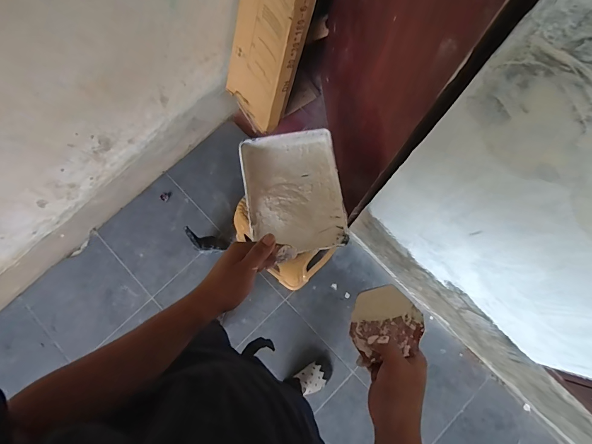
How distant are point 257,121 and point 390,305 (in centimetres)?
125.2

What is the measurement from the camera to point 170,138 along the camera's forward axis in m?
1.524

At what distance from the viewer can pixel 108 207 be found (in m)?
1.504

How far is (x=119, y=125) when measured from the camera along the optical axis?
1305mm

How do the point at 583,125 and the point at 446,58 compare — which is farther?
the point at 446,58

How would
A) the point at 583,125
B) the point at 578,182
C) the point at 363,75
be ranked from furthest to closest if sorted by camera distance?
the point at 363,75 > the point at 578,182 > the point at 583,125

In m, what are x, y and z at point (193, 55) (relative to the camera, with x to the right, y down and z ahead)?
(-0.404, -0.656, 1.305)

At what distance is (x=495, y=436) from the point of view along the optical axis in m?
1.244

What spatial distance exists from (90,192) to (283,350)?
1060 mm

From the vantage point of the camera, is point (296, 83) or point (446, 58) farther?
point (296, 83)

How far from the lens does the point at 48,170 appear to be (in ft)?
3.965

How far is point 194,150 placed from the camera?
1.517 metres

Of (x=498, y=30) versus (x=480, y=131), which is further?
(x=480, y=131)

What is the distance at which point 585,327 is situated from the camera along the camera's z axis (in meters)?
0.644

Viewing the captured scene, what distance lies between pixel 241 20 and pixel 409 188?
3.219 ft

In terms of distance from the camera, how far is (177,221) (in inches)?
56.77

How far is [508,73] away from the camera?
40.8 cm

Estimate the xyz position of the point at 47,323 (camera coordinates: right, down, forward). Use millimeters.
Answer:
(-1004, 410, 1339)

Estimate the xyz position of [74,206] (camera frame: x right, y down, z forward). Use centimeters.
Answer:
(-94.7, -6.4, 141.7)

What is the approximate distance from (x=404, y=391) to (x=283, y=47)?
1110 mm

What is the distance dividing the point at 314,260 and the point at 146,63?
941 millimetres

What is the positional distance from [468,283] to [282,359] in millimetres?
747

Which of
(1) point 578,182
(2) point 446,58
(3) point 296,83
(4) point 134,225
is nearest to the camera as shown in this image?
(1) point 578,182
